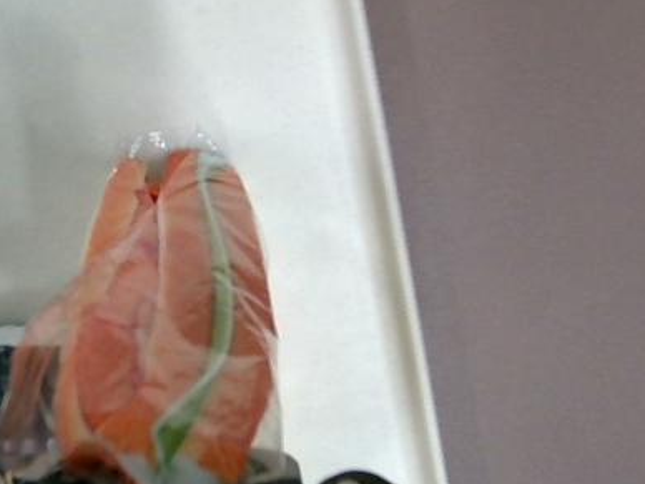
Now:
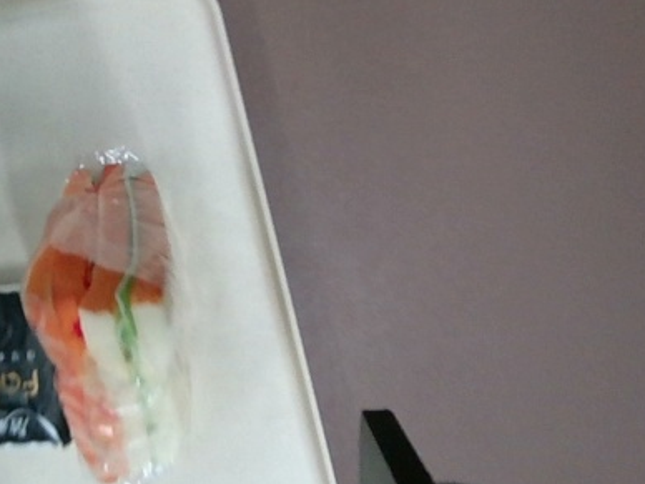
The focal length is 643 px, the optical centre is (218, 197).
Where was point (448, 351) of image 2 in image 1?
[626, 431]
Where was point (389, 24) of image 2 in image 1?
out of view
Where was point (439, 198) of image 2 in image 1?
[635, 218]
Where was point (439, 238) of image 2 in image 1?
[630, 275]
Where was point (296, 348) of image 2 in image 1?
[423, 425]
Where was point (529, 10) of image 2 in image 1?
out of view
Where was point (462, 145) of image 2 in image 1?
out of view
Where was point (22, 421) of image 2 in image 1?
out of view
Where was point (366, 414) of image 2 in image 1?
on the gripper
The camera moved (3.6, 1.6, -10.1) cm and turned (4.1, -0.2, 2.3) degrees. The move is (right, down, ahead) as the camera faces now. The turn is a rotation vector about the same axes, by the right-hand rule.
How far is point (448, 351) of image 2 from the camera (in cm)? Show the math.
In image 1: (626, 431)
Lens distortion: small
Corrected for the turn = (626, 431) rotated by (-4.1, 0.2, -2.3) degrees = (651, 468)
Disparity in x = 651 - 448 = 203 px
Pixels from centre = 651 - 218 = 433 px
Depth = (focal length × move right - pixels from centre × move ahead) / disparity = (643 × 3.6 - 433 × (-10.1)) / 203 = (2314.8 - (-4373.3)) / 203 = 6688.1 / 203 = 32.9 cm
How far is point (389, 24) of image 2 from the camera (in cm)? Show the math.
In image 1: out of view, so can't triangulate
Estimated depth ≈ 31.7 cm
